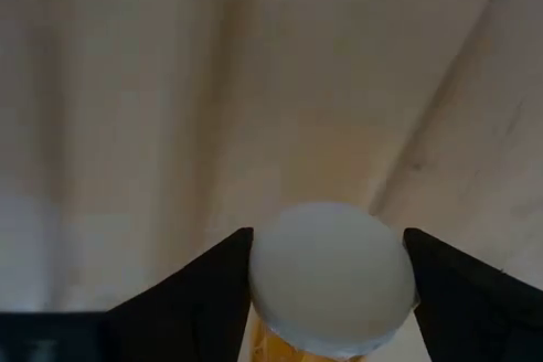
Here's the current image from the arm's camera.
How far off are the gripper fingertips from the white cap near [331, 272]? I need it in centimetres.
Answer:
The white cap near [331, 272] is 1.8 centimetres away.
